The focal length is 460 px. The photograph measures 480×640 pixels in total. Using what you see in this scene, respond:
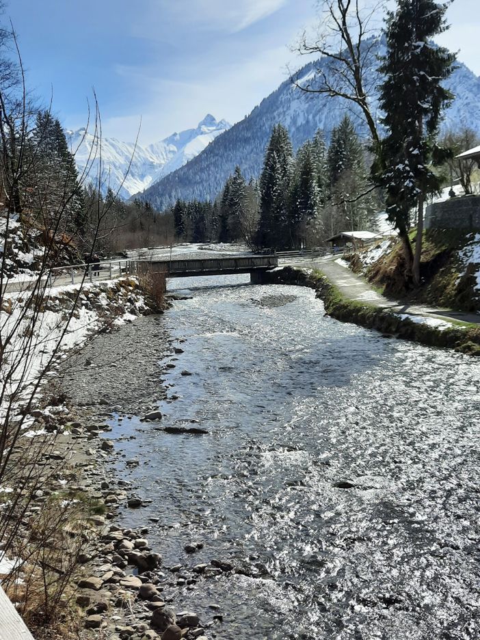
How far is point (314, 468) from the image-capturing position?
8000mm

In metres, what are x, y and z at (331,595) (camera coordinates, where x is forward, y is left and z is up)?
(5.10, -1.03, -3.08)

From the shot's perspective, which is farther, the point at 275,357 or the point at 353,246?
the point at 353,246

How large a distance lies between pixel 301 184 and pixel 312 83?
4408cm

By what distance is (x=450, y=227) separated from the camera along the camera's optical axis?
1009 inches

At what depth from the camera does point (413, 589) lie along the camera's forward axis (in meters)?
5.16

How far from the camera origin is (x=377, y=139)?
25.1 meters

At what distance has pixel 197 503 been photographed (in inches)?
274

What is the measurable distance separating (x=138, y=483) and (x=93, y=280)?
66.0ft

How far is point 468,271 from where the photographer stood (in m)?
20.6

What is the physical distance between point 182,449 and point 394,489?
3959 mm

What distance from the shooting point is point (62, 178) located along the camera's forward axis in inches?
142

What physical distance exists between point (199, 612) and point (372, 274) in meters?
28.8

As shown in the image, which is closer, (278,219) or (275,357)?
(275,357)

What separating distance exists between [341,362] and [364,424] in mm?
5386

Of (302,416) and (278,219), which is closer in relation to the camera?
(302,416)

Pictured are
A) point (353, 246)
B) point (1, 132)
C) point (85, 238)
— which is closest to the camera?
point (1, 132)

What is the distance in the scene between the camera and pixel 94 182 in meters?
3.12

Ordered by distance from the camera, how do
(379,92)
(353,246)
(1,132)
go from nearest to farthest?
(1,132) → (379,92) → (353,246)

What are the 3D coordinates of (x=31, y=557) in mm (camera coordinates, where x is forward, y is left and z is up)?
(4641, 2121, -2420)

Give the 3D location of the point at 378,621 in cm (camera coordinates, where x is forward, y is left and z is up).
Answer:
(472, -143, -313)

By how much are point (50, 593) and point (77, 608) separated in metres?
0.41

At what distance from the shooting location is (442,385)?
12.1m
